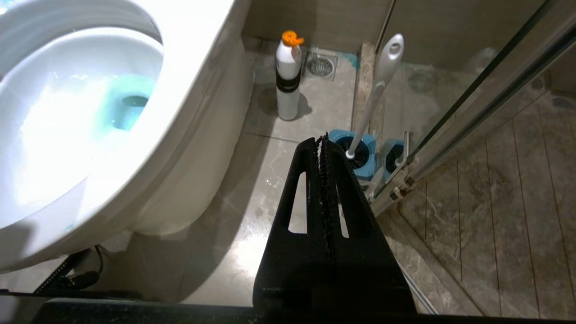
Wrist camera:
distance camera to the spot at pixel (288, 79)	26.8 in
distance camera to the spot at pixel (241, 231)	27.7 in
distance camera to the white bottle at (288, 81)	27.0 in
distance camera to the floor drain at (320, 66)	36.5 in
